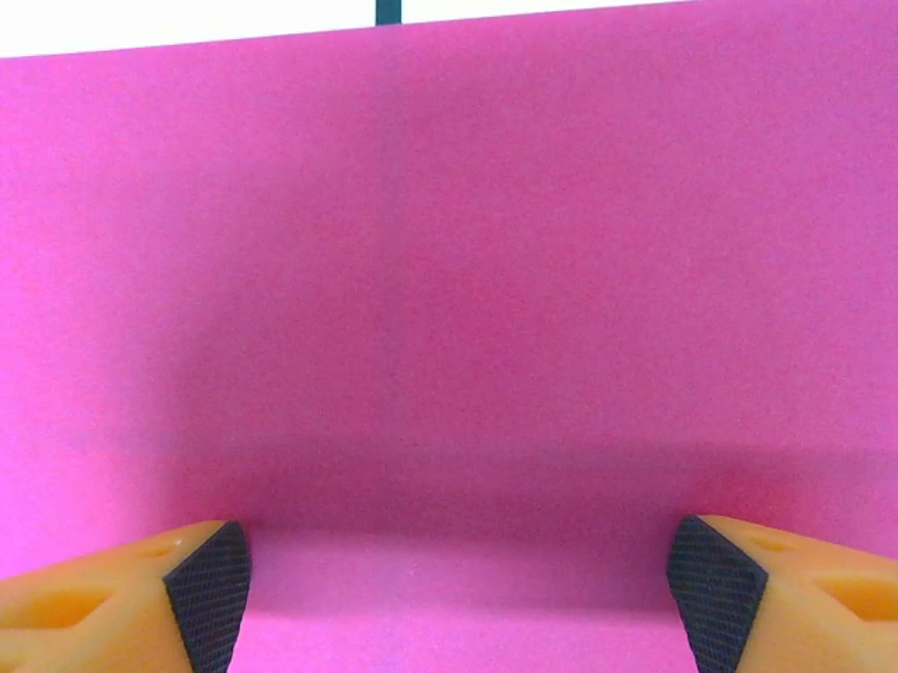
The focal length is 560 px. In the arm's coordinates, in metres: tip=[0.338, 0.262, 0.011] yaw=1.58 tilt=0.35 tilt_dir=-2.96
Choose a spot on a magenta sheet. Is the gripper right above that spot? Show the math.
Magenta sheet: at (456, 304)
Going straight down, the gripper lands at: (461, 542)
Error right in the picture ≈ 0.000 m
Error up in the picture ≈ 0.040 m
Picture right, in the arm's axes = (cos(yaw), sin(yaw)) = (cos(1.58), sin(1.58)) = (-0.009, 1.000)
Picture up, in the arm's axes = (-sin(yaw), cos(yaw)) = (-1.000, -0.009)
Move = error right · picture right + error up · picture up = 0.000 · (-0.009, 1.000) + 0.040 · (-1.000, -0.009) = (-0.040, 0.000) m
Target = tip + move = (0.338, 0.262) + (-0.040, 0.000) = (0.298, 0.262) m
Length of the move = √((-0.040)² + 0.000²) = 0.040 m
Lined up (within 0.02 m)? 0.040 ≥ 0.02, so no
